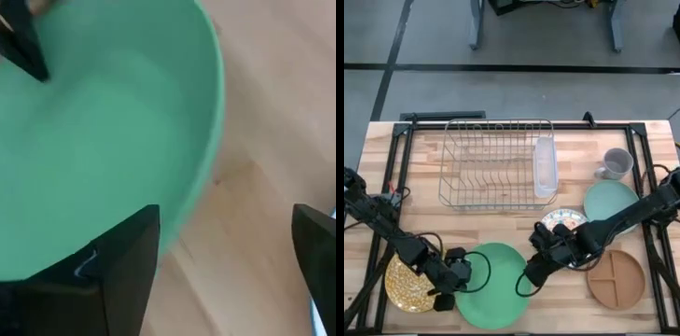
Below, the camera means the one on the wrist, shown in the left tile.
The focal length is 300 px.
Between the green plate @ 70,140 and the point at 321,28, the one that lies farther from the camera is the green plate @ 70,140.
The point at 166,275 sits 226 mm from the camera.
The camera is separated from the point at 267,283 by 196 mm.
